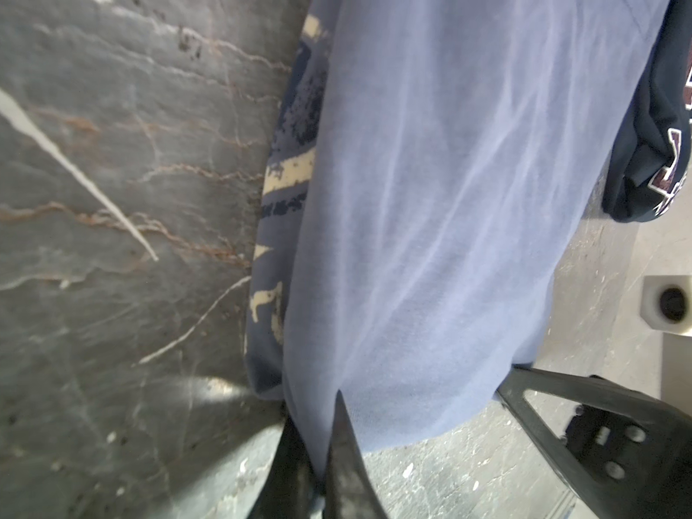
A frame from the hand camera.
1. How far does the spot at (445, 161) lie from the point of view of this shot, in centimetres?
8.1 centimetres.
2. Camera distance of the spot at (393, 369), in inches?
4.1 inches.
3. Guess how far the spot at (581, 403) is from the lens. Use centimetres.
18.7 centimetres.
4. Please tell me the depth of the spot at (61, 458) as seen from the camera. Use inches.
2.3 inches.
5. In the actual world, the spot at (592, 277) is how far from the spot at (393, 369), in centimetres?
37.9 centimetres.
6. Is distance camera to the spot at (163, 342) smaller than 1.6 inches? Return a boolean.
False
